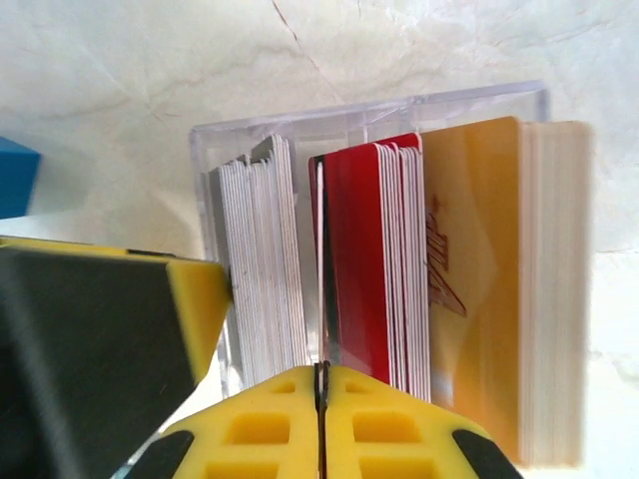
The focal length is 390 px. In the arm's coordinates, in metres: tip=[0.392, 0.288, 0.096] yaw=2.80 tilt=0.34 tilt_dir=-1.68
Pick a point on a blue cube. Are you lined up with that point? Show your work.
Blue cube: at (18, 160)
Where the gripper would land: (327, 342)
Gap right in the image ≈ -0.138 m
Gap up in the image ≈ 0.061 m
Image right, in the arm's axes = (cos(yaw), sin(yaw)) = (cos(2.80), sin(2.80)) = (-0.942, 0.335)
Image up, in the arm's axes = (-sin(yaw), cos(yaw)) = (-0.335, -0.942)
Move = gap right · image right + gap up · image up = -0.138 · (-0.942, 0.335) + 0.061 · (-0.335, -0.942) = (0.110, -0.104) m
New position = tip + move = (0.392, 0.288) + (0.110, -0.104) = (0.502, 0.184) m
Length of the move = √(0.110² + (-0.104)²) = 0.151 m
Lined up (within 0.02 m)? 0.151 ≥ 0.02, so no
